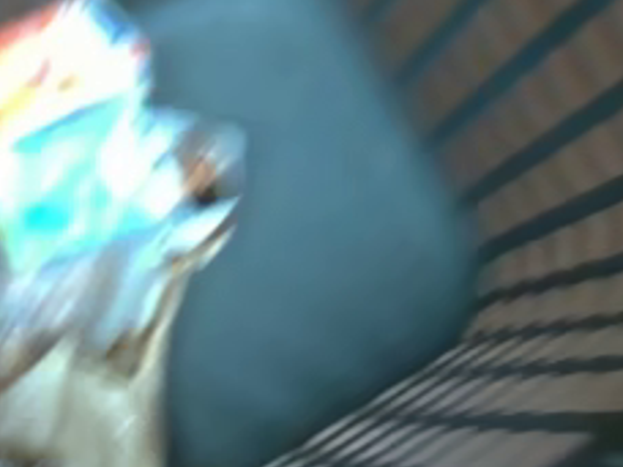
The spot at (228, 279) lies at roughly 443 millimeters from the camera.
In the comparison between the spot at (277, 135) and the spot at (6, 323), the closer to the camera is the spot at (6, 323).
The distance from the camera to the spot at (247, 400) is 428 millimeters.
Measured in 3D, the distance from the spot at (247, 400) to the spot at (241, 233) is 84 millimeters.
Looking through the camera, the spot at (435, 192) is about 474 millimeters away.
